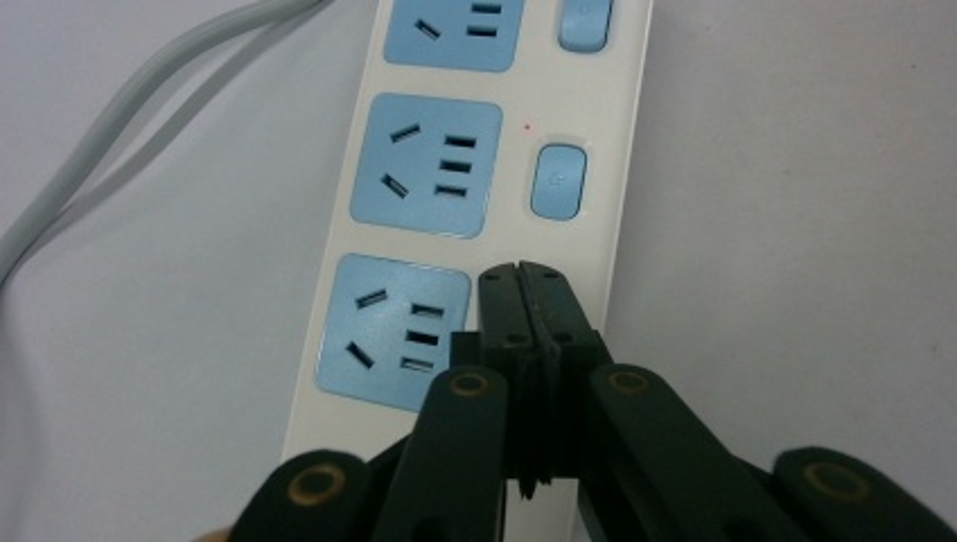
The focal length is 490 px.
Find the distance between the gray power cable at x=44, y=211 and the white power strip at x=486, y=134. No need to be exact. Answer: Just about 16 cm.
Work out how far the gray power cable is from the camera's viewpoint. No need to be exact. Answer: Roughly 16 cm.
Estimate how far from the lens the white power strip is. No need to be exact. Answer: Maybe 12 cm.
